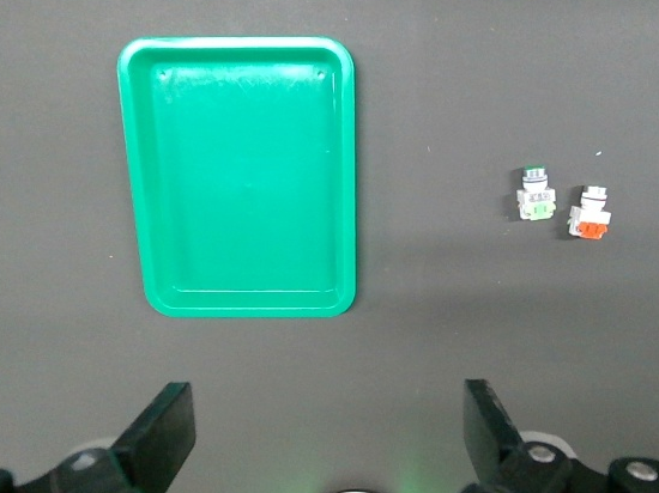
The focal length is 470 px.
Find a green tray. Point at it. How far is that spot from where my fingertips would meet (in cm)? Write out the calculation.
Where the fingertips would meet: at (330, 411), depth ≈ 16.4 cm
Green tray: at (240, 129), depth ≈ 55.6 cm
Forward = object depth - fingertip depth = 55.6 - 16.4 = 39.2 cm
Right of the fingertips ≈ -13.3 cm
Down from the fingertips ≈ -19.0 cm
Straight-line distance = √(forward² + right² + down²) = √(39.2² + (-13.3)² + (-19.0)²) = 45.5 cm
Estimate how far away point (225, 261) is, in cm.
59.7
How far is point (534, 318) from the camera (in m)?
0.619
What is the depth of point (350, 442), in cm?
66.8
